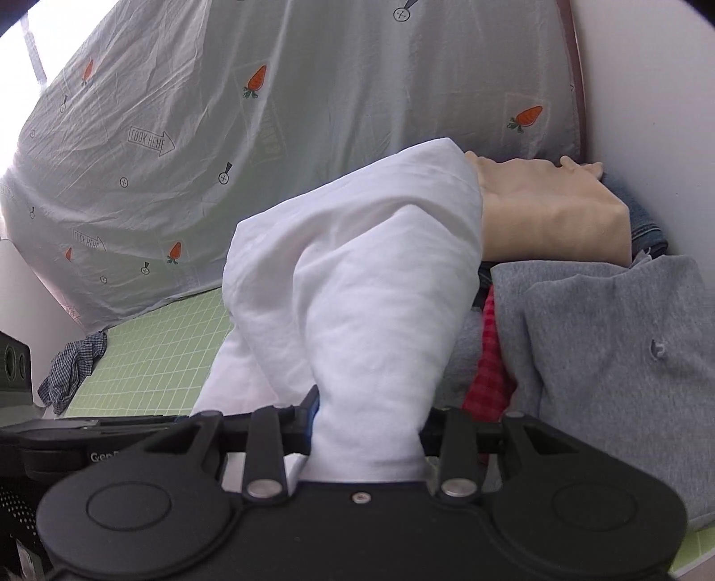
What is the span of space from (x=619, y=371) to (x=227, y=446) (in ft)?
0.93

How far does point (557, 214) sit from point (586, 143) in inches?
12.81

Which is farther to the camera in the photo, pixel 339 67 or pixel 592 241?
pixel 339 67

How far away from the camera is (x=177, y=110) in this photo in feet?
1.67

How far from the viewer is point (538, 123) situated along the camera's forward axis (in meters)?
0.44

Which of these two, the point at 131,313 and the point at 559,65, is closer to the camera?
the point at 559,65

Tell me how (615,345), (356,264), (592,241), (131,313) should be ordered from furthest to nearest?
(131,313) → (592,241) → (615,345) → (356,264)

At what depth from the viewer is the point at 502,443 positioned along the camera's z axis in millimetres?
80

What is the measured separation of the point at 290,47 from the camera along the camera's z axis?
16.77 inches

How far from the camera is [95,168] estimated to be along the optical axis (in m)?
0.58

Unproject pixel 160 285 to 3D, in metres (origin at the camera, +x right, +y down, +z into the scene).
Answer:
(-0.588, -0.070, 0.830)

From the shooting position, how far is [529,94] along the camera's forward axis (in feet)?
1.33

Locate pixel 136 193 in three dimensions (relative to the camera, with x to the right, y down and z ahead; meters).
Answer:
(-0.554, -0.283, 0.639)

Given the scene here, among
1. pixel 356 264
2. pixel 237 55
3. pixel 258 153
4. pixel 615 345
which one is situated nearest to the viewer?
pixel 356 264

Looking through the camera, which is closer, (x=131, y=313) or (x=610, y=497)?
(x=610, y=497)

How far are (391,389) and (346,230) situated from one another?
0.238 ft

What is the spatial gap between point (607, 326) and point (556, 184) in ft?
0.86

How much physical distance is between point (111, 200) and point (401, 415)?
920 mm

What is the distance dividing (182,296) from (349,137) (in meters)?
0.62

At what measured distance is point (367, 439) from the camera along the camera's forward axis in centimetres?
9.1

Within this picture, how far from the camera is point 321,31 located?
401 mm

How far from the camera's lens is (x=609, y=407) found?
0.21 metres

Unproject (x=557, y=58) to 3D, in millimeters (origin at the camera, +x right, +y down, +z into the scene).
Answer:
(301, -394, 343)
